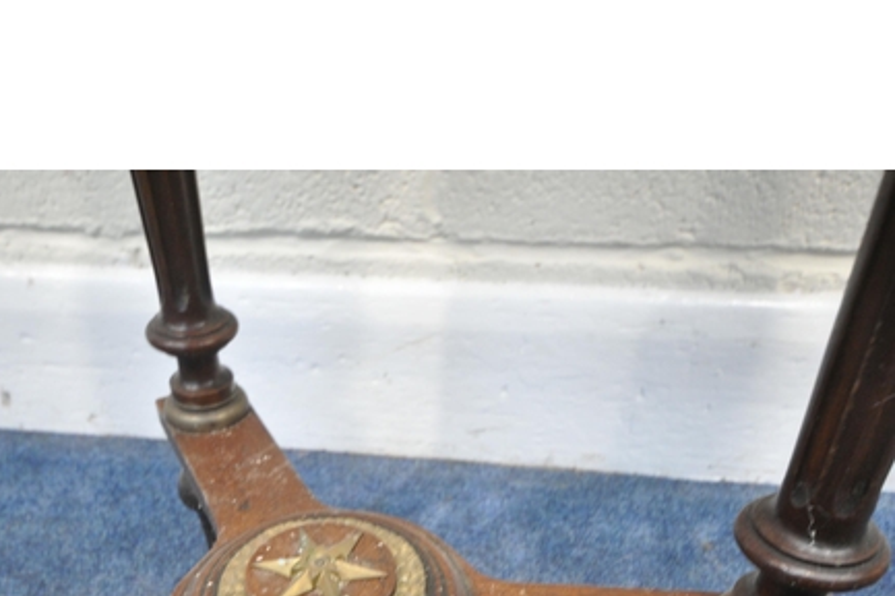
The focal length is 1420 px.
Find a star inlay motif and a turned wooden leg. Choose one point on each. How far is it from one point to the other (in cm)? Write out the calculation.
Star inlay motif: pixel (319, 570), depth ~ 68.6 cm
Turned wooden leg: pixel (187, 305), depth ~ 79.2 cm
Offset in the image plane ~ 16.3 cm
Depth offset = 79.2 - 68.6 = 10.6 cm
Total distance = sqrt(offset in the image plane**2 + depth offset**2) = sqrt(16.3**2 + 10.6**2) = 19.4 cm
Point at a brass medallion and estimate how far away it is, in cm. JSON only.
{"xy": [321, 592], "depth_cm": 67.6}
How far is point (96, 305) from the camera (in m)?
1.051
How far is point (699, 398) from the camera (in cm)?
100.6
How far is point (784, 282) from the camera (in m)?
0.949
